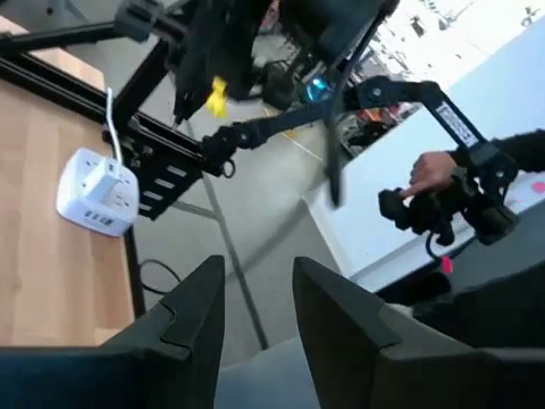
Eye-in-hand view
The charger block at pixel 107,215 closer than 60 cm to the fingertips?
Yes.
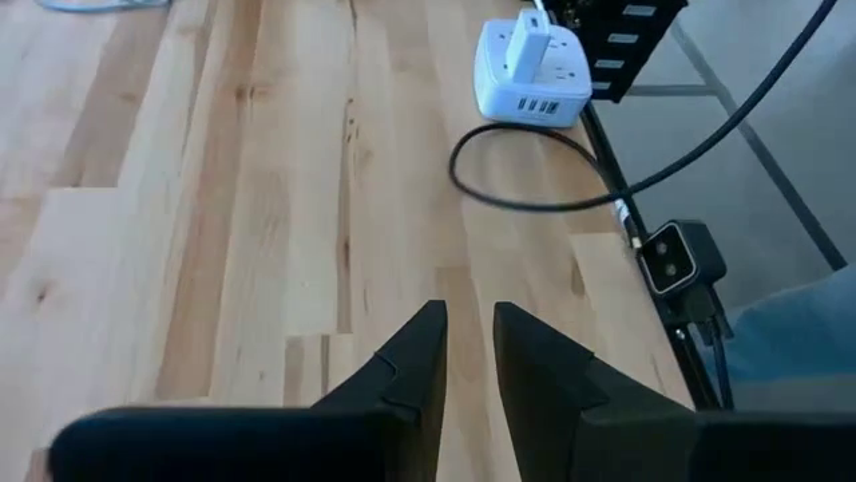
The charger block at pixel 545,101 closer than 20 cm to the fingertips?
No.
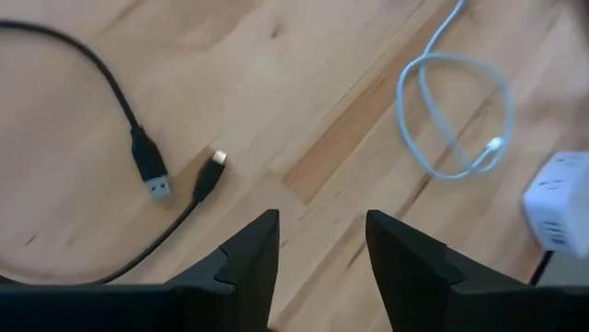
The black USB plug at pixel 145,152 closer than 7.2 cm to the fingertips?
No.
